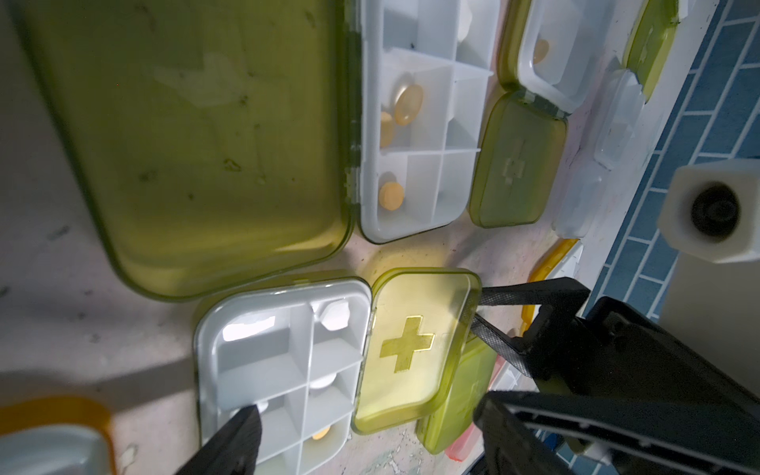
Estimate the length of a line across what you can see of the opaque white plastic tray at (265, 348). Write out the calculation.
Physical size ≈ 6.5 cm
Edge pixels: (198, 385), (358, 374)
Size in pixels = √((358 − 198)² + (385 − 374)²) = 160 px
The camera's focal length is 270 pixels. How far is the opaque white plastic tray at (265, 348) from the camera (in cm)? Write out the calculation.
Distance from the camera = focal length × physical size ÷ size in pixels = 270 × 6.5 ÷ 160 = 11.0 cm
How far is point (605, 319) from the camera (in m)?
0.156
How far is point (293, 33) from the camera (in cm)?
7.6
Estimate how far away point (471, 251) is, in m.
0.185
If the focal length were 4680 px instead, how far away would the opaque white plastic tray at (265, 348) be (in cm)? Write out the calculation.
Distance from the camera = focal length × physical size ÷ size in pixels = 4680 × 6.5 ÷ 160 = 190.1 cm
